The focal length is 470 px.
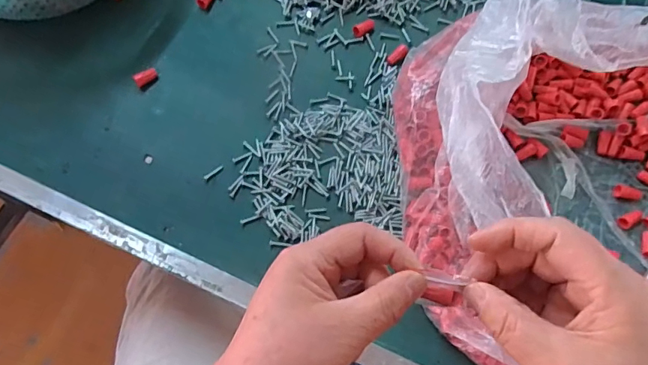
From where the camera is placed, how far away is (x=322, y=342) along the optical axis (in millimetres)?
227

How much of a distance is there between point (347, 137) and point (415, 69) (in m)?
0.091

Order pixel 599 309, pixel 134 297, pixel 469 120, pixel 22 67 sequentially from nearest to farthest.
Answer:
pixel 599 309
pixel 469 120
pixel 22 67
pixel 134 297

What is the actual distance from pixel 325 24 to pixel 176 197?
0.235m

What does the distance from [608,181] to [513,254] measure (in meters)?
0.272

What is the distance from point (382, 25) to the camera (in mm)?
501

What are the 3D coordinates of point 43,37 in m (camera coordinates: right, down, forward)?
(-0.286, -0.148, 0.484)

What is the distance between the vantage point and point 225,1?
0.503 m

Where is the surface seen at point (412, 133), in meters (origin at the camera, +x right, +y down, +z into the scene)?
(0.080, -0.045, 0.431)

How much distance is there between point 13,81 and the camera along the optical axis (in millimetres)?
464

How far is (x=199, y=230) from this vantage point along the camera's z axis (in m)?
0.432

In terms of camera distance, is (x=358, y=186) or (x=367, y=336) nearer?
(x=367, y=336)

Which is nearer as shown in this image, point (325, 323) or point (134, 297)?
point (325, 323)

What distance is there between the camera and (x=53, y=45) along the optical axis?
0.483m

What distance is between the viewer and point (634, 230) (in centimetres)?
43.7

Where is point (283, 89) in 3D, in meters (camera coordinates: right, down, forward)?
(-0.041, -0.092, 0.473)

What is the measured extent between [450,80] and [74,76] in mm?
364

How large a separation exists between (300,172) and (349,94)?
0.096 m

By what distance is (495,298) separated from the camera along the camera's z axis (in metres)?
0.240

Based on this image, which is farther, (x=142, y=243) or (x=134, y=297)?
(x=134, y=297)

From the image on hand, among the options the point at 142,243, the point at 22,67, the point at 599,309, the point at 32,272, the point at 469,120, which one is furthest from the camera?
the point at 32,272

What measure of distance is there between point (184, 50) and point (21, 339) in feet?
3.032

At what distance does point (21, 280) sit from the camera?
1.092m
